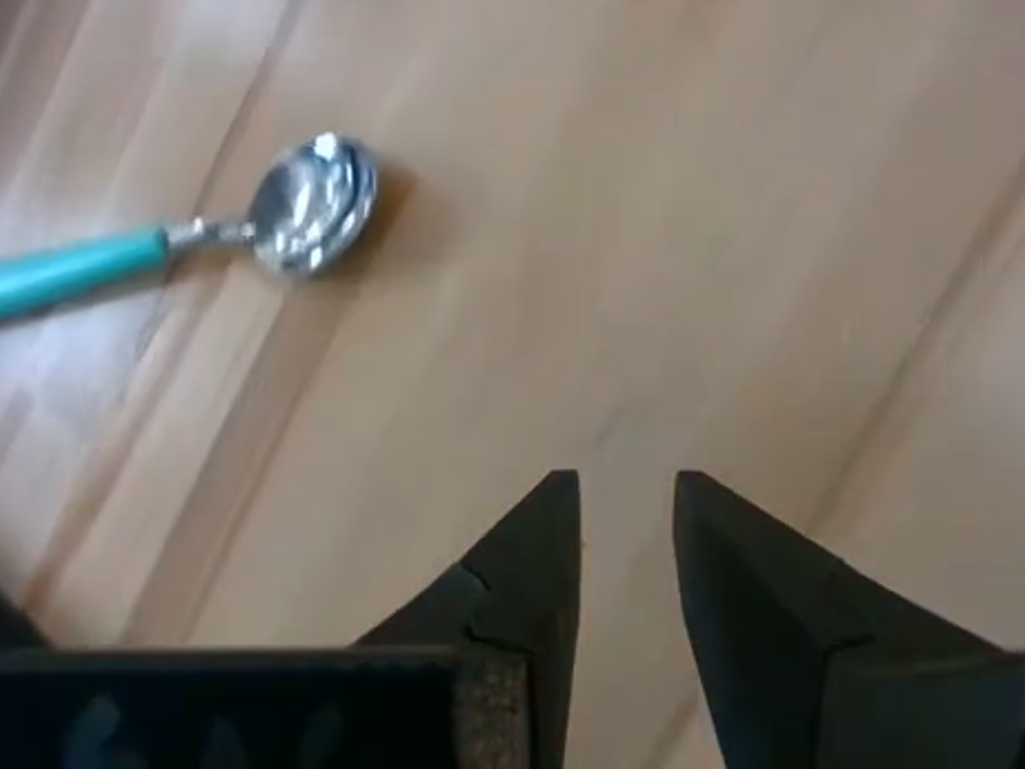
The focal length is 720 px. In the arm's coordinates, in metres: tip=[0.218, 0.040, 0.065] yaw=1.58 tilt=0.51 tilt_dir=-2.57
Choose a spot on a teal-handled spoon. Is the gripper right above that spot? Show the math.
Teal-handled spoon: at (312, 210)
Spot straight below the gripper: (693, 472)
Error right in the picture: about -0.104 m
Error up in the picture: about 0.074 m
Picture right, in the arm's axes = (cos(yaw), sin(yaw)) = (cos(1.58), sin(1.58)) = (-0.009, 1.000)
Picture up, in the arm's axes = (-sin(yaw), cos(yaw)) = (-1.000, -0.009)
Move = error right * picture right + error up * picture up = -0.104 * (-0.009, 1.000) + 0.074 * (-1.000, -0.009) = (-0.073, -0.105) m
New position = tip + move = (0.218, 0.040) + (-0.073, -0.105) = (0.145, -0.065) m
Length of the move = sqrt((-0.073)^2 + (-0.105)^2) = 0.128 m
Lined up (within 0.02 m)? 0.128 >= 0.02, so no
